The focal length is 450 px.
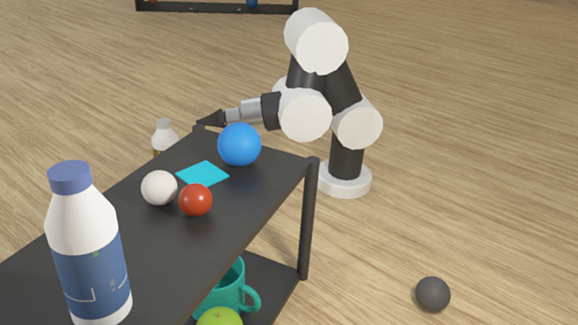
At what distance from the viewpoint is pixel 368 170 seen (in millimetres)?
1037

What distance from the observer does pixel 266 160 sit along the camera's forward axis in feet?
2.14

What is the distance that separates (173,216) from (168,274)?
0.306 feet

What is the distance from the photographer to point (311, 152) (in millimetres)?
1162

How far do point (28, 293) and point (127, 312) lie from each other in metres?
0.10

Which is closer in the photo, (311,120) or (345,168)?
(311,120)

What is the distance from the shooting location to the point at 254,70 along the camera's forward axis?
1644 mm

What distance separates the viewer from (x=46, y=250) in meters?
0.47

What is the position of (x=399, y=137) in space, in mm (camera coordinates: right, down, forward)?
(312, -72, 1259)

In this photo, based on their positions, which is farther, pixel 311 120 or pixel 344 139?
pixel 344 139

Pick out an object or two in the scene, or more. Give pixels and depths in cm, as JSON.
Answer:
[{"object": "tile", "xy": [202, 174], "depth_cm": 61.0}, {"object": "ball", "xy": [159, 187], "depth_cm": 52.5}]

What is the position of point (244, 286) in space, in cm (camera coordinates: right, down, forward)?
(-6.5, 18.4, 66.0)

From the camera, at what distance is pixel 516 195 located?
1.04 m

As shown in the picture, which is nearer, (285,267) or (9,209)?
(285,267)

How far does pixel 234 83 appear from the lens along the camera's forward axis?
1.53 metres

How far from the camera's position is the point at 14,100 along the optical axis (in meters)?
1.33

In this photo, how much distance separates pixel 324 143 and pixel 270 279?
0.53 metres

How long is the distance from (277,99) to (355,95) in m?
0.17
